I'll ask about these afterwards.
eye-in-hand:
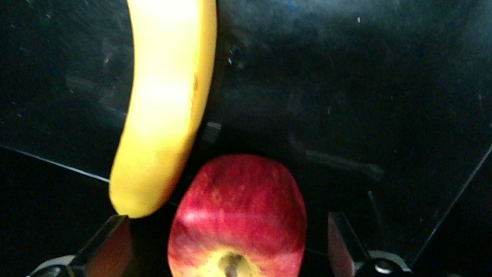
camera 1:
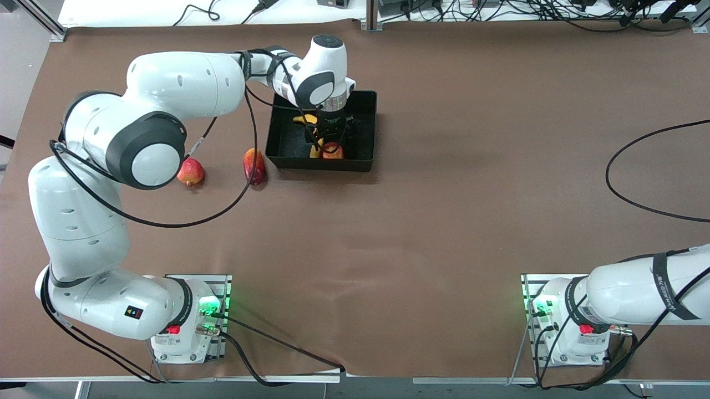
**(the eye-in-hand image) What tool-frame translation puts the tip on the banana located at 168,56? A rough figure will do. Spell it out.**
Left three centimetres; up eight centimetres; back one centimetre

